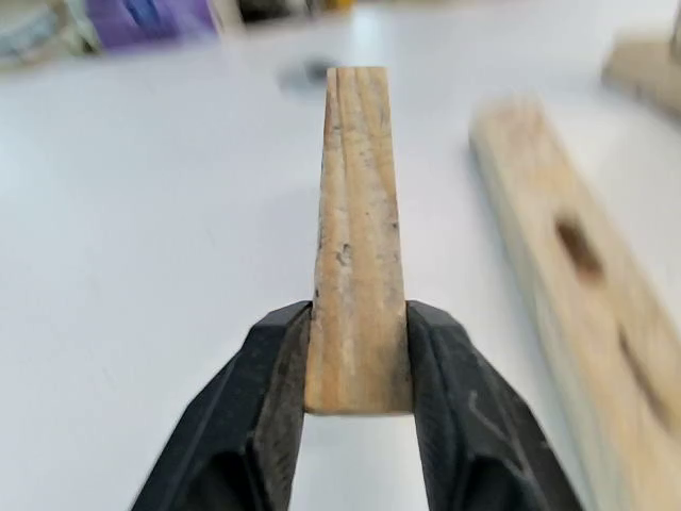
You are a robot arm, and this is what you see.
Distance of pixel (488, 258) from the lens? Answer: approx. 178 mm
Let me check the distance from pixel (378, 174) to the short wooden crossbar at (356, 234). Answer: approx. 30 mm
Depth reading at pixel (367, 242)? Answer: approx. 107 mm
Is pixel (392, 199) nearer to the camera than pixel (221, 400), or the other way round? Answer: pixel (221, 400)
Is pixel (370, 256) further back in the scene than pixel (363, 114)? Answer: no
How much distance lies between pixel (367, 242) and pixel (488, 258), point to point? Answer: approx. 100 mm
